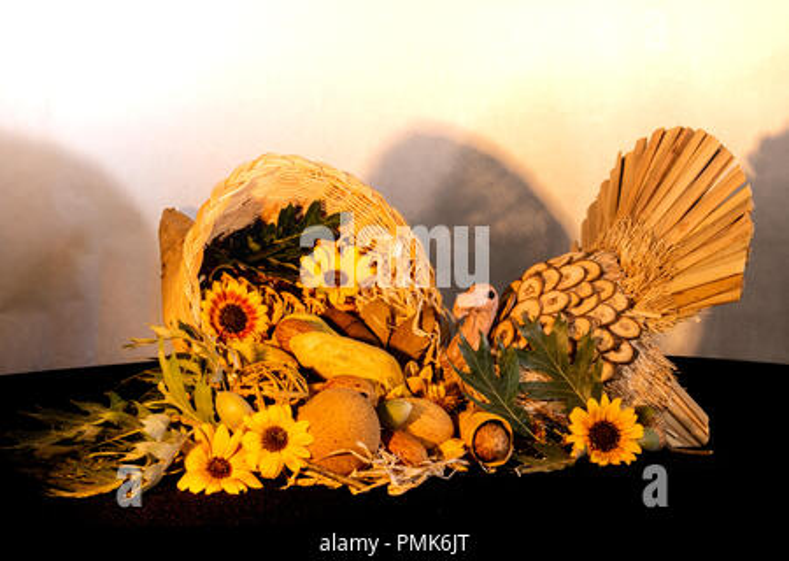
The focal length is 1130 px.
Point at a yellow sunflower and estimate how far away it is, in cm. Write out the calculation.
Pixel: (218, 463)
Edges: (195, 439), (258, 488)
Size in the image = sqrt((258 - 195)^2 + (488 - 439)^2) = 80 px
Actual size ≈ 5.6 cm
Depth = focal length * actual size / size in the image = 1130 * 5.6 / 80 = 79.1 cm
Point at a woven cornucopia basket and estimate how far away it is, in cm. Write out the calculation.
Pixel: (363, 228)
Edges: (199, 211), (437, 291)
Size in the image = sqrt((437 - 199)^2 + (291 - 211)^2) = 251 px
Actual size ≈ 21.9 cm
Depth = focal length * actual size / size in the image = 1130 * 21.9 / 251 = 98.6 cm
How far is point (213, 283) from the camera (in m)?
1.00
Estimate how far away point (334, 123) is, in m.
1.27
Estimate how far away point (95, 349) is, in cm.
125.5
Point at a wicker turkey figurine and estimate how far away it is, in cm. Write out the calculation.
Pixel: (646, 269)
Edges: (537, 409), (705, 135)
Size in the image = sqrt((705 - 537)^2 + (409 - 135)^2) = 321 px
Actual size ≈ 25.2 cm
Depth = focal length * actual size / size in the image = 1130 * 25.2 / 321 = 88.7 cm
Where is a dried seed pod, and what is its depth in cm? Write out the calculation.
Pixel: (486, 437)
Edges: (465, 411), (505, 461)
Size in the image = sqrt((505 - 465)^2 + (461 - 411)^2) = 64 px
Actual size ≈ 4.7 cm
Depth = focal length * actual size / size in the image = 1130 * 4.7 / 64 = 83.0 cm
